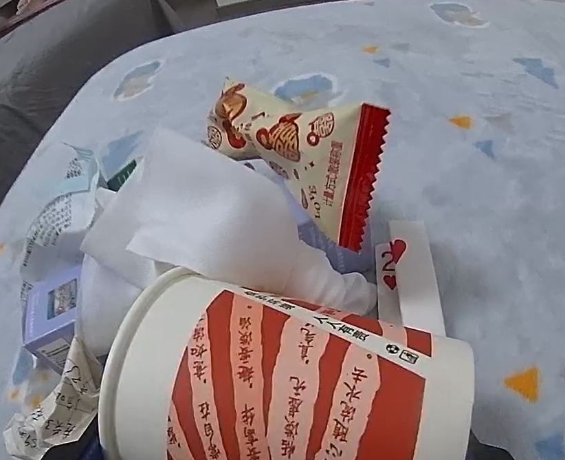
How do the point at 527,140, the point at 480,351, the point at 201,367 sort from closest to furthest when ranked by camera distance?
the point at 201,367, the point at 480,351, the point at 527,140

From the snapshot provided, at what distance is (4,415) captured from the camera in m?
0.17

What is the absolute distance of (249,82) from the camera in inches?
13.50

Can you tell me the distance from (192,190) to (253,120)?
0.05 meters

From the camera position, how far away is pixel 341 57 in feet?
1.13

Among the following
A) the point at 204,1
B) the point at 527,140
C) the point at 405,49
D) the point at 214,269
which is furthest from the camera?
the point at 204,1

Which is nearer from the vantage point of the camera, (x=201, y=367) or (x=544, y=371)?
(x=201, y=367)

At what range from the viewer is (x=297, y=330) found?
0.302ft

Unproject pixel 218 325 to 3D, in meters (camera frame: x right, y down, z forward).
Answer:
(-0.015, 0.021, 0.093)

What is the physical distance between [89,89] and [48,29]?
549 mm

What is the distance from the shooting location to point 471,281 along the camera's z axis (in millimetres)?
173

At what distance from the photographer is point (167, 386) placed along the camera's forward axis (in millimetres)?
85

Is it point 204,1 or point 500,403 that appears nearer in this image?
point 500,403

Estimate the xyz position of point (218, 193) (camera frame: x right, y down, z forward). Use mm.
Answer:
(-19, -11, 124)

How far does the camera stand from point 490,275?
6.80 inches

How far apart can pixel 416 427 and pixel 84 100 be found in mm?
462

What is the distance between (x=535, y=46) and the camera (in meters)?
0.32

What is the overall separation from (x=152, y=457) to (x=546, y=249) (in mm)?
188

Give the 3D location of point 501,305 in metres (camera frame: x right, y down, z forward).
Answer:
(0.094, 0.029, 0.162)

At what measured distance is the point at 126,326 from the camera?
0.307 ft

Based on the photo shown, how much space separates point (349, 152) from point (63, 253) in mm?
128

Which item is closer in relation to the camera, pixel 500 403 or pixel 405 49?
pixel 500 403

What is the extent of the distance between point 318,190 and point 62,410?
11.7 centimetres
